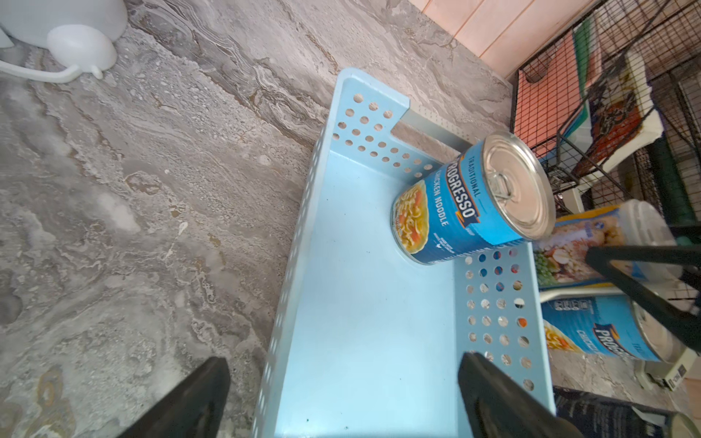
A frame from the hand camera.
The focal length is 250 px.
(1) What is the projected distance from the fingertips to the blue-labelled soup can at column 483, row 203 along the approach direction? Round it.
Solution: Approximately 10 cm.
(2) According to the camera on the gripper, do we move up or down to point at the blue-labelled soup can at column 483, row 203?
Solution: Up, as the camera sees it.
(3) How much does the wrist need to advance for the fingertips to be even with the light blue basket at column 380, row 320? Round it.
Solution: 10 cm or so.
(4) Q: lateral offset of the blue-labelled soup can at column 483, row 203 from the end effector's fingertips. Round it.
Solution: Close to 10 cm to the right.
(5) Where does the light blue basket at column 380, row 320 sit laterally compared with the fingertips? Round it.
Solution: It comes to 3 cm to the right.
